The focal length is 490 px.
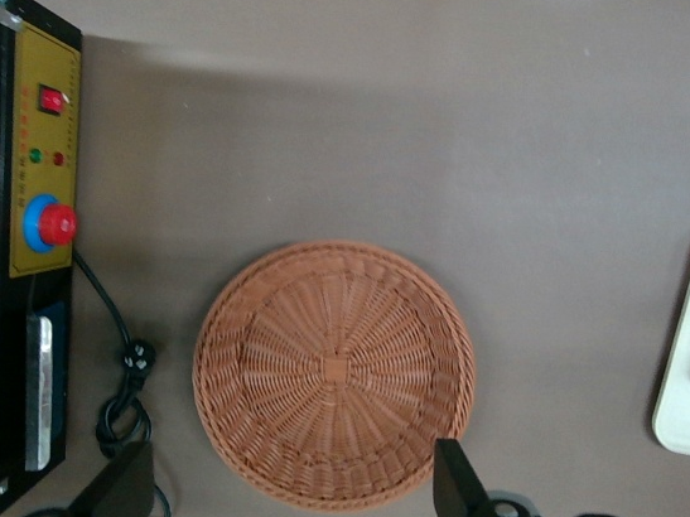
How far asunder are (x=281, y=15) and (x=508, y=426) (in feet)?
1.75

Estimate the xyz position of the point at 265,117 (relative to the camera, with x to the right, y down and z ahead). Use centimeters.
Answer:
(-8.8, -15.7, 54.4)

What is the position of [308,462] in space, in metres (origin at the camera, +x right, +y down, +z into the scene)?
(-0.041, 0.229, 0.555)

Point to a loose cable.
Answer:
[139,358]

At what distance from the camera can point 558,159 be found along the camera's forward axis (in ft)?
1.77

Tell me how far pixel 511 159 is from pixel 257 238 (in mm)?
299

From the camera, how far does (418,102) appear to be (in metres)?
0.54

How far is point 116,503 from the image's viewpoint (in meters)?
0.12

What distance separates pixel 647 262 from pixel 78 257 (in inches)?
25.48

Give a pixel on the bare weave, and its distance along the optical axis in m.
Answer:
(334, 371), 0.553 m

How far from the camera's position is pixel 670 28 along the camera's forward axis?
1.711 feet

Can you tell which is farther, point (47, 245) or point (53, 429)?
point (53, 429)

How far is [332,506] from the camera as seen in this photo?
525 mm

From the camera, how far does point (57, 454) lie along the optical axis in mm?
559

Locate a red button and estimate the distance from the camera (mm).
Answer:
(54, 225), 480 mm

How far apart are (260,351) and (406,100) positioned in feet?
1.06

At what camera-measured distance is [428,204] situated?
547 millimetres

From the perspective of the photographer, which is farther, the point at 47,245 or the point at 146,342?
the point at 146,342

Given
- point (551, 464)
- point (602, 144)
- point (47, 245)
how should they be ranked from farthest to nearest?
point (551, 464), point (602, 144), point (47, 245)

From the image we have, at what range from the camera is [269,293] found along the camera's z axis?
0.54 m
